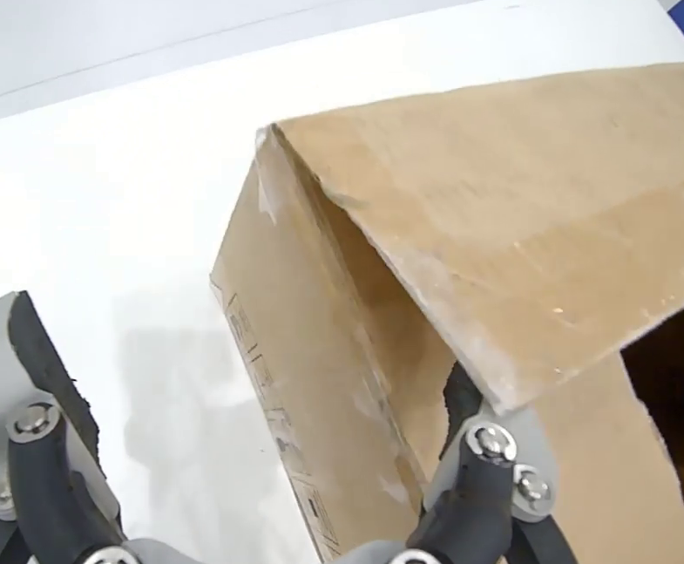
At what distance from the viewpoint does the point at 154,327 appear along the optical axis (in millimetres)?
258

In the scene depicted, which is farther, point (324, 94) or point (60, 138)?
point (324, 94)

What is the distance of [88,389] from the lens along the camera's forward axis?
229 millimetres

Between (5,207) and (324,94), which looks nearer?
(5,207)

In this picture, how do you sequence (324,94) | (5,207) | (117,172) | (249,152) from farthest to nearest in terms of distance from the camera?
(324,94)
(249,152)
(117,172)
(5,207)

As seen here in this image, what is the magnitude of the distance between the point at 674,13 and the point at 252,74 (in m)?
1.04

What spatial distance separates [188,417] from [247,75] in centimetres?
28.4

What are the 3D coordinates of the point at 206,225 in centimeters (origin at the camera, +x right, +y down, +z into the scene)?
(-9.8, -4.2, 29.7)

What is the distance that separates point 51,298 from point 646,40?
848mm

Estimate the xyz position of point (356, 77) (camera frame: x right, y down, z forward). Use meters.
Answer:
(0.014, -0.194, 0.411)

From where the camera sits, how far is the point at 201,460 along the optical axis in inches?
9.66

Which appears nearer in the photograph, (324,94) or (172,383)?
(172,383)

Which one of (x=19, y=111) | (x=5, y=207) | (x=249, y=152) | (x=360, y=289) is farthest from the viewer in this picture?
(x=19, y=111)

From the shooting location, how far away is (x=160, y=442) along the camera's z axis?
0.781ft

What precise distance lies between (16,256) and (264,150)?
0.19 metres

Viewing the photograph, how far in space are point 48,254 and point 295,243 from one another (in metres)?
0.19

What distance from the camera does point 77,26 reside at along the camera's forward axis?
102.1 centimetres

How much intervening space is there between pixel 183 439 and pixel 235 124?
0.804ft

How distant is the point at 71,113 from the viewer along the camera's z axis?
0.911 feet

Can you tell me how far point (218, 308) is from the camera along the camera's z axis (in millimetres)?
280

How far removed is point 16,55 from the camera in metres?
0.93

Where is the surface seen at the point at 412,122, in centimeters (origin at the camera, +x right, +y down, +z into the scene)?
(2.9, -6.6, 18.4)

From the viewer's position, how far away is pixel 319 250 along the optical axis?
15.8 cm
